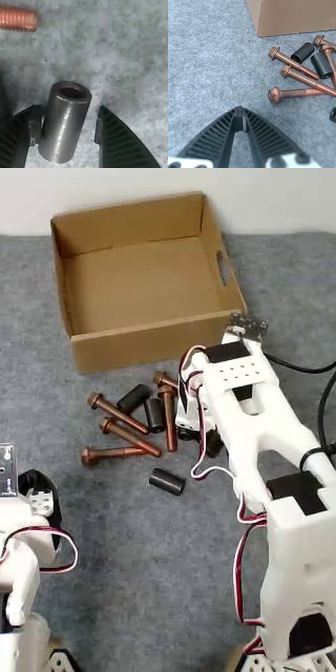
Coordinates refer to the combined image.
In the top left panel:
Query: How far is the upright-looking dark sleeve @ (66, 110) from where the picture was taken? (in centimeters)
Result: 10.2 cm
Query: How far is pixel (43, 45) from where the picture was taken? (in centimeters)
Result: 10.8 cm
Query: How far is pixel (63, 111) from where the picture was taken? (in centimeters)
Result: 10.3 cm
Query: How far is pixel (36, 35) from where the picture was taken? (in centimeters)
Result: 10.5 cm
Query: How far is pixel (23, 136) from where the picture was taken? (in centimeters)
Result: 10.3 cm
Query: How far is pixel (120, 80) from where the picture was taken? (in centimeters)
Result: 11.7 cm
